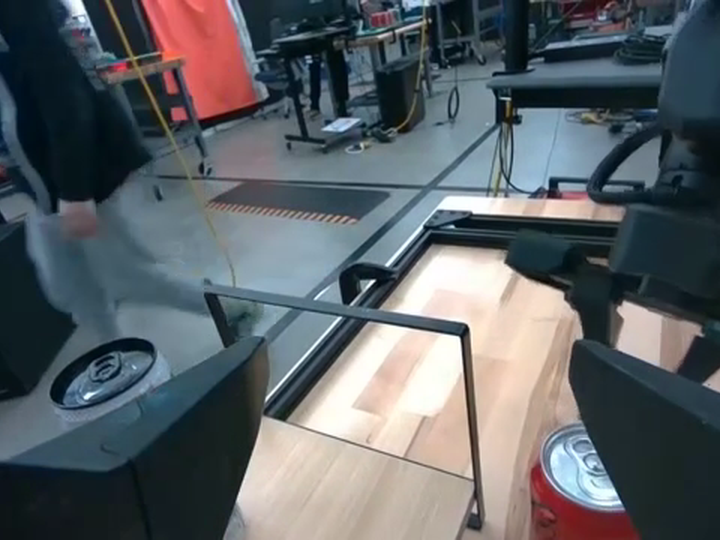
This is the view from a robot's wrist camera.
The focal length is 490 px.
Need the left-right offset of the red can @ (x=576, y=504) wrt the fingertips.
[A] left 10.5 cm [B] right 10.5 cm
B
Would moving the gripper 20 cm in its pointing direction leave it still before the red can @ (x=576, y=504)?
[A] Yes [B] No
B
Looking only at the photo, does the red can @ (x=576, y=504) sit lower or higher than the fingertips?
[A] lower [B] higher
A
